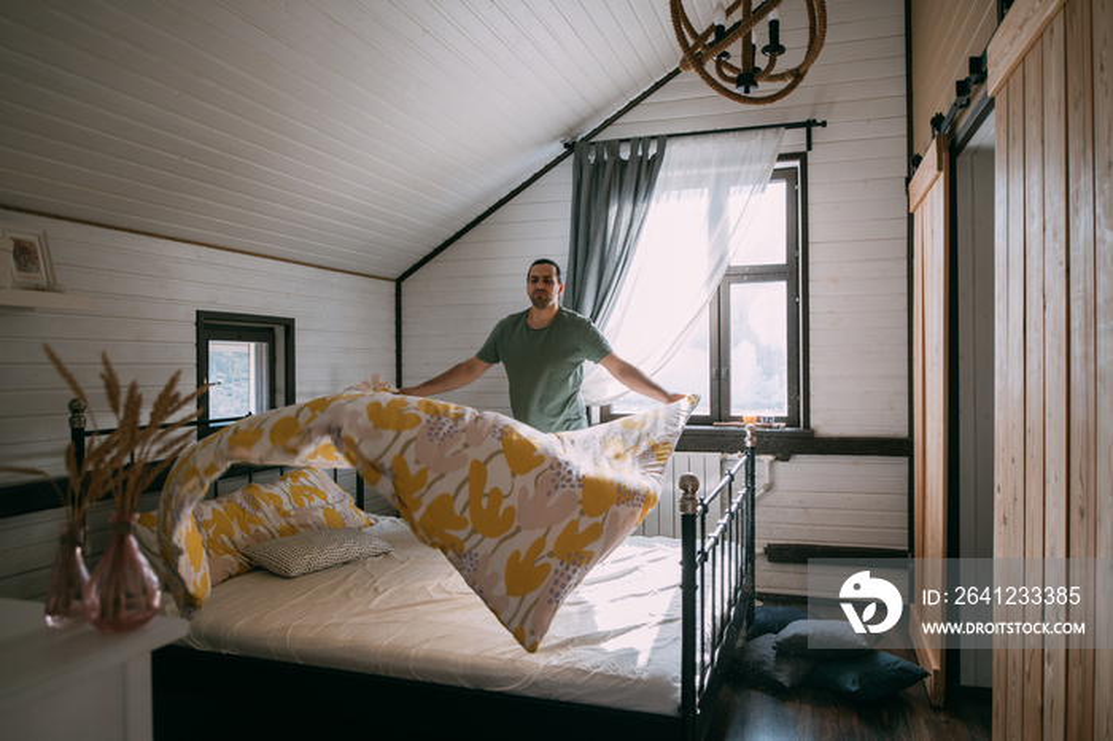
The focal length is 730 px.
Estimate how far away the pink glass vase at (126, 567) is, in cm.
116.9
